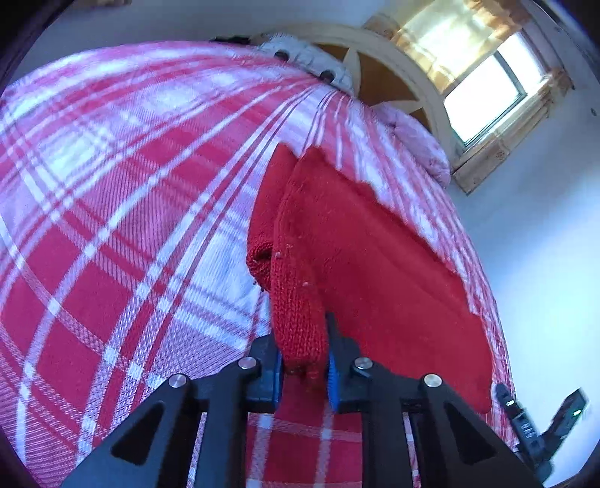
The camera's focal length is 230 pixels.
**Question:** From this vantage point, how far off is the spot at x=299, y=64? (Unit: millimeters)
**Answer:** roughly 792mm

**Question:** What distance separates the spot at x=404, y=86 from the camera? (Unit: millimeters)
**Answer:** roughly 1053mm

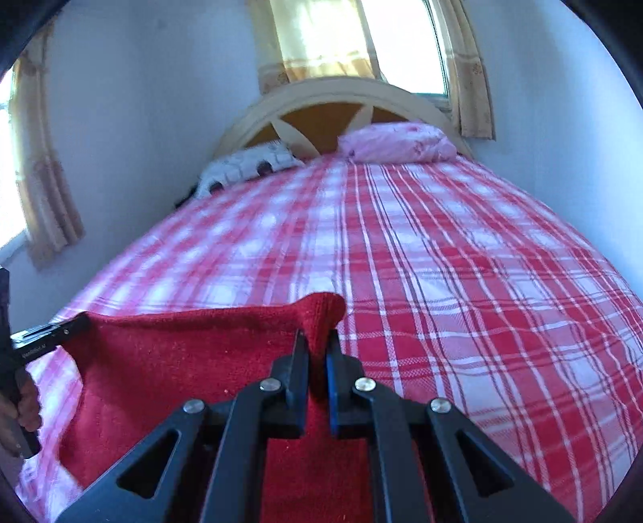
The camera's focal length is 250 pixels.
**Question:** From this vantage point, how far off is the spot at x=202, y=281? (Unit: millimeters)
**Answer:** roughly 379mm

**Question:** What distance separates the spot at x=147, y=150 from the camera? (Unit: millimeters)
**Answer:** roughly 1310mm

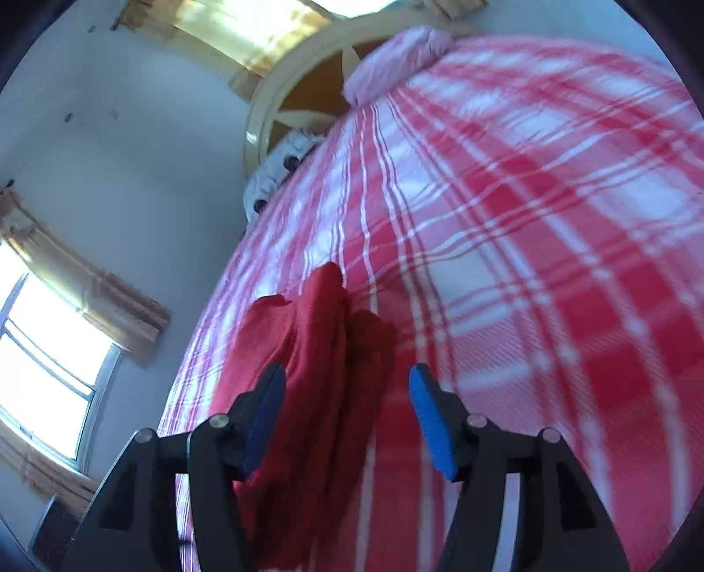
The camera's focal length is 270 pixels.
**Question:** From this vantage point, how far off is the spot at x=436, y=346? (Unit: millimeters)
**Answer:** roughly 152mm

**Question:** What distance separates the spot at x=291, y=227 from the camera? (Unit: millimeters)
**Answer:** roughly 568mm

